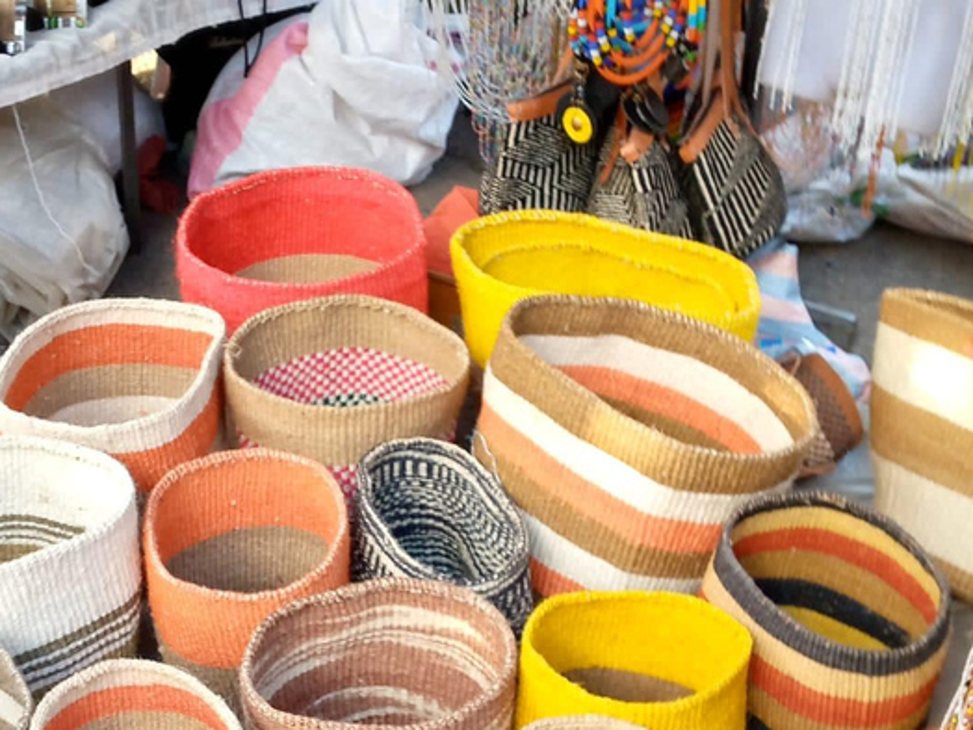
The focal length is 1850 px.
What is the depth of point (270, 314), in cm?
215.9
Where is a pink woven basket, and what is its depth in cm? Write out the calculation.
Position in the image: (301, 242)
Opposite edges: (175, 251), (420, 233)
Apparent span = √((420 - 175)² + (251 - 233)²) = 246 px
True span ≈ 33.1 cm
Depth = focal length × true span / apparent span = 1850 × 33.1 / 246 = 248.9 cm
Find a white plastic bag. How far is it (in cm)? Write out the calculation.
Position in the image: (331, 93)
Opposite edges: (194, 155), (435, 49)
Apparent span = √((435 - 194)² + (155 - 49)²) = 263 px
True span ≈ 48.7 cm
Depth = focal length × true span / apparent span = 1850 × 48.7 / 263 = 342.6 cm
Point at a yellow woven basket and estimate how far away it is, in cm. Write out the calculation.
Position in the image: (593, 272)
Opposite edges: (452, 260), (756, 283)
Apparent span = √((756 - 452)² + (283 - 260)²) = 305 px
True span ≈ 38.9 cm
Depth = focal length × true span / apparent span = 1850 × 38.9 / 305 = 236.0 cm
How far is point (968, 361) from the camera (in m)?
2.19
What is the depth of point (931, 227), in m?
3.40
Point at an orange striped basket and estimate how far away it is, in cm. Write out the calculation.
Position in the image: (632, 437)
Opposite edges: (480, 422), (803, 459)
Apparent span = √((803 - 480)² + (459 - 422)²) = 325 px
True span ≈ 35.1 cm
Depth = focal length × true span / apparent span = 1850 × 35.1 / 325 = 199.8 cm
